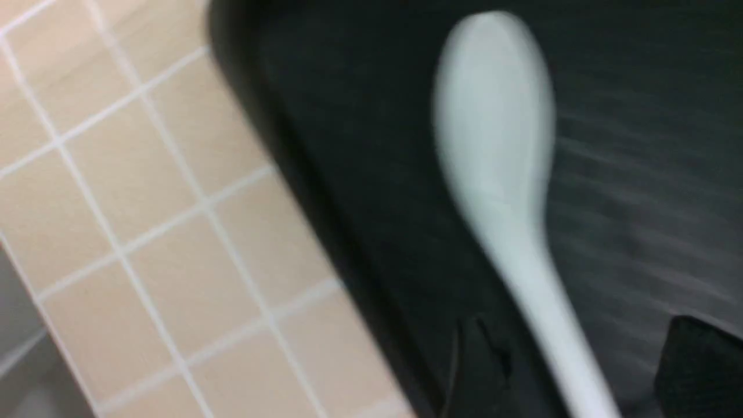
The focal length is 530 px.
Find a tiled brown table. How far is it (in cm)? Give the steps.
Pixel: (145, 204)
Endpoints: (32, 296), (276, 173)
Size in the image = √((276 - 32)² + (296 - 173)²) = 273 px
Real size ≈ 11.4 cm
Distance = focal length · real size / size in the image = 530 · 11.4 / 273 = 22.1 cm
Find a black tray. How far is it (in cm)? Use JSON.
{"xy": [347, 174], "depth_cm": 20.4}
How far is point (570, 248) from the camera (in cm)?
19.7
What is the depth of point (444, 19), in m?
0.200
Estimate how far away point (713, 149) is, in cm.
19.1
